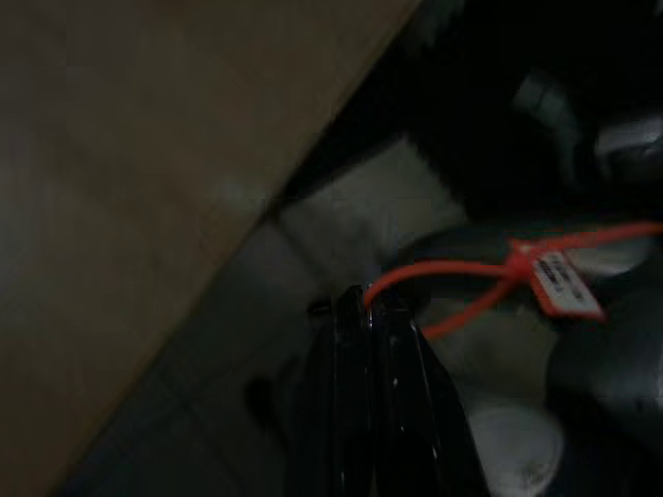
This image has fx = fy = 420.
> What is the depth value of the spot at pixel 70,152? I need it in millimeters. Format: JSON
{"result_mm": 148}
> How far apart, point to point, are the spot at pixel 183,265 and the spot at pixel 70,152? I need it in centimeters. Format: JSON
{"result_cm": 5.9}
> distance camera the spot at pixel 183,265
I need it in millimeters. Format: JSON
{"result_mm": 145}
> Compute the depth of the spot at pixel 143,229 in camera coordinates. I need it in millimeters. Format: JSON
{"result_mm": 147}
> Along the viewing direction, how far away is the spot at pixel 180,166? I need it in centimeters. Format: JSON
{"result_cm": 15.9}
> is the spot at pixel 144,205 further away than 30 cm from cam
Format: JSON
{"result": false}
